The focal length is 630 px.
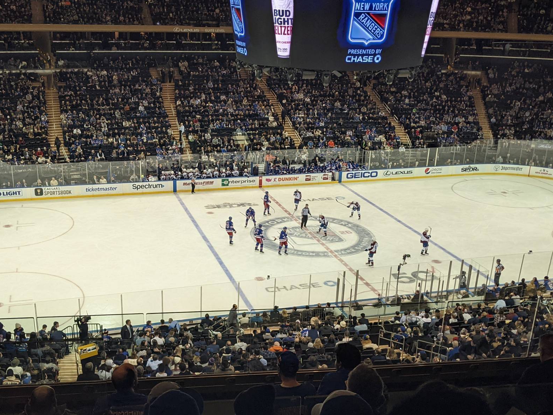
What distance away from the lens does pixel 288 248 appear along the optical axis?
25937mm

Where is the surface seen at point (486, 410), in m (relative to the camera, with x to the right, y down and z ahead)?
(1.27, 1.23, 3.77)

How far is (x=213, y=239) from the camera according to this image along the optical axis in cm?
2686

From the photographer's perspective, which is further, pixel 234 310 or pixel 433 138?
pixel 433 138

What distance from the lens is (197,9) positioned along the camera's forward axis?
143 feet

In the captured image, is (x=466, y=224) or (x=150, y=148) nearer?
(x=466, y=224)

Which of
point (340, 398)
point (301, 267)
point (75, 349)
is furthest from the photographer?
point (301, 267)

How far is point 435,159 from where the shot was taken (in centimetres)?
3946

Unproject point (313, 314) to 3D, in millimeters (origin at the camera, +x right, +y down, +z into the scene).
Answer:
(962, 2797, 16351)

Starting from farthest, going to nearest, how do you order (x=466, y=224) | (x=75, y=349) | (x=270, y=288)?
(x=466, y=224)
(x=270, y=288)
(x=75, y=349)

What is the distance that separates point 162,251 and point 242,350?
43.3ft

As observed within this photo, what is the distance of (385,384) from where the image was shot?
223 inches

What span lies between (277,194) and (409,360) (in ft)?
75.9

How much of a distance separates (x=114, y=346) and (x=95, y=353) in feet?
1.79

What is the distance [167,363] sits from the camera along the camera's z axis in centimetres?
1052

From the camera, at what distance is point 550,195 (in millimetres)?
35656

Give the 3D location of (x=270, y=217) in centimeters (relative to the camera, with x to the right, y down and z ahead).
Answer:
(-29, 50, 3067)

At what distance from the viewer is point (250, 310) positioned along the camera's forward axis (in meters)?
17.3

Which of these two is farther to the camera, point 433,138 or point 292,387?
point 433,138

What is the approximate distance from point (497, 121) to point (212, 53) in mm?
21150

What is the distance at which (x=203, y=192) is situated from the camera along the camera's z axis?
116ft

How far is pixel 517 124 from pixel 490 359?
134 feet

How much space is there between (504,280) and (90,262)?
49.2ft
